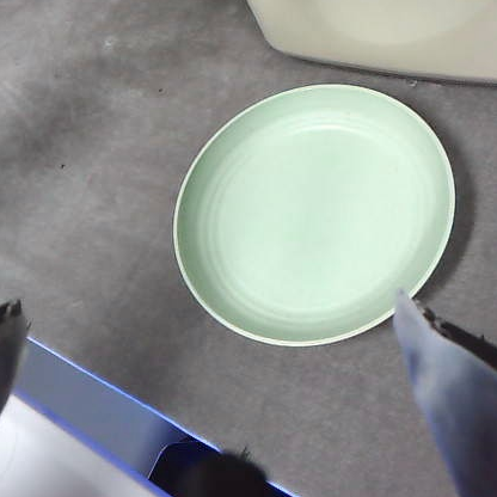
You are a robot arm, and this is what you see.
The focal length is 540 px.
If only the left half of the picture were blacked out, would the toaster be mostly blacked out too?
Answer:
no
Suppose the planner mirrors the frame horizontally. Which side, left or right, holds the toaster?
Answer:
left
